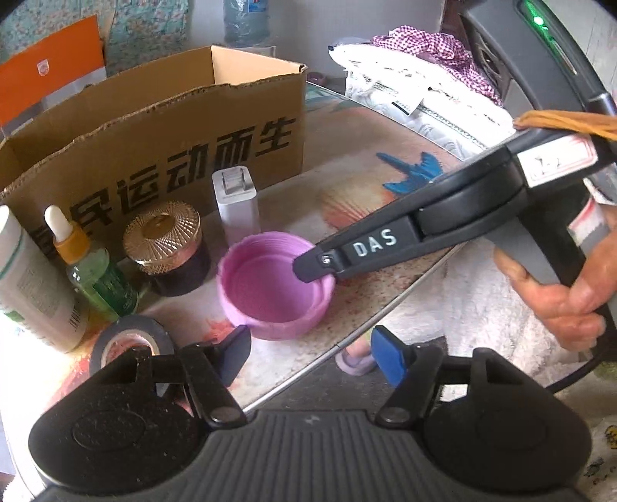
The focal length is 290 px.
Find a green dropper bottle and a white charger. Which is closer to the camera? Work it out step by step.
Green dropper bottle: at (93, 270), depth ≈ 13.9 cm
White charger: at (236, 201), depth ≈ 18.8 cm
Comparison: 13.9 < 18.8
Answer: green dropper bottle
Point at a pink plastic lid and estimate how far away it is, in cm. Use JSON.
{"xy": [275, 288], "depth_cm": 18.4}
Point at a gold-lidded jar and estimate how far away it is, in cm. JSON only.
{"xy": [166, 243], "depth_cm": 16.7}
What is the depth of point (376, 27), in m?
1.732
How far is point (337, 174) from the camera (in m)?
0.295
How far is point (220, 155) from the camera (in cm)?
21.2
